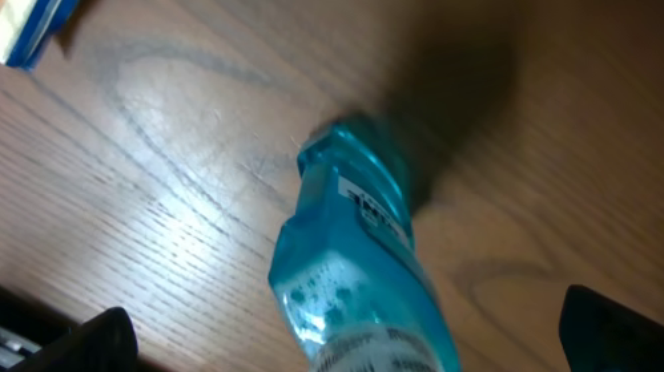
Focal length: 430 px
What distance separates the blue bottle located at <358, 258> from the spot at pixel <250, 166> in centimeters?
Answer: ~14.2 centimetres
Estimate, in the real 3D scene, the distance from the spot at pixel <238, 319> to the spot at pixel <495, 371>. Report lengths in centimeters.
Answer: ~17.1 centimetres
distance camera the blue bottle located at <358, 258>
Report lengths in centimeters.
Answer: ~11.1 centimetres
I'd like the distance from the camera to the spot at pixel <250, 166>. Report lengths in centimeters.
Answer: ~24.0 centimetres
